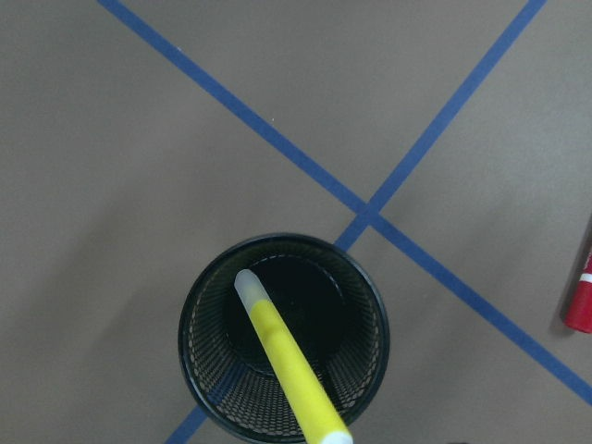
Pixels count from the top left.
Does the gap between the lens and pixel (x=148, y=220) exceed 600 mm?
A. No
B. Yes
A
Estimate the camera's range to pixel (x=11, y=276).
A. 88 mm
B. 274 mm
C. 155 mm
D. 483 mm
B
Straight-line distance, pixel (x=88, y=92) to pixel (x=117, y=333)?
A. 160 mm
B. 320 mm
A
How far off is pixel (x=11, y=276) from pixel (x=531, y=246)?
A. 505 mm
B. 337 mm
B
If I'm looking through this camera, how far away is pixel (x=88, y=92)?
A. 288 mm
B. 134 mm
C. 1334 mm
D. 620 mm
A
